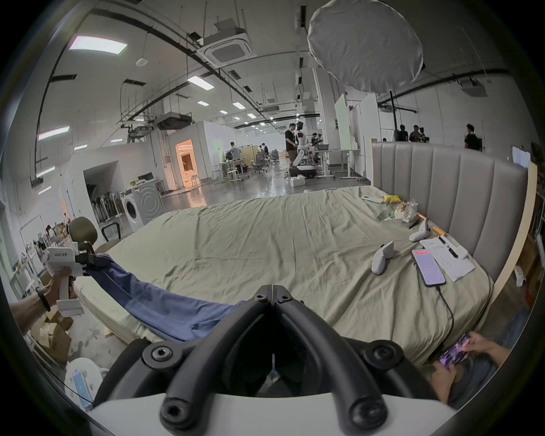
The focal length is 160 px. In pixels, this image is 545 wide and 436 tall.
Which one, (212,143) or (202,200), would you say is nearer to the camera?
(202,200)

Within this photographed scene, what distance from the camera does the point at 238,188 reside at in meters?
4.625

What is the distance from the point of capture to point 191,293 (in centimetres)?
41.3

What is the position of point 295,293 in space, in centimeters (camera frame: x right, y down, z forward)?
(5.9, 19.3, 38.1)

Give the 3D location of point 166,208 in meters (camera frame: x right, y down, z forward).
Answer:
(-3.169, -0.296, 4.146)

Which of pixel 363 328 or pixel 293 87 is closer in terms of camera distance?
pixel 363 328

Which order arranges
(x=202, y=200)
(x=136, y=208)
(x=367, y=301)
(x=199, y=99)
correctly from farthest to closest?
(x=199, y=99), (x=202, y=200), (x=136, y=208), (x=367, y=301)

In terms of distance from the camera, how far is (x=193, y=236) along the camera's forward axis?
782 millimetres

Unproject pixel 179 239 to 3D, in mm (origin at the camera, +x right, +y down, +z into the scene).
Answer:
(-503, 113, 772)

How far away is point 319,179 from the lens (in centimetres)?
390.7

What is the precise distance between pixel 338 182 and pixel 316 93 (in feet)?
17.194

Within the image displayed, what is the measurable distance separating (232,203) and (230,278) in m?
0.856

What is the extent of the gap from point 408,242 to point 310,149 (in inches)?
160.69

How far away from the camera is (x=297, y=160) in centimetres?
406.7

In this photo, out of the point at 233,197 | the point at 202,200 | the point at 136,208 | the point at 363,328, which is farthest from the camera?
the point at 202,200

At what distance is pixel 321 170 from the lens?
4.568 m

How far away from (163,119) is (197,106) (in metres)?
2.064

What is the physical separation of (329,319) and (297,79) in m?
8.341

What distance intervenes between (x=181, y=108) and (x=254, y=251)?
27.866 ft

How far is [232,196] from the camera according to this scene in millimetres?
3880

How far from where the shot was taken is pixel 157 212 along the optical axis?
254.9 cm

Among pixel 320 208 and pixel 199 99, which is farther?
pixel 199 99

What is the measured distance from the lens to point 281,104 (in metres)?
6.606
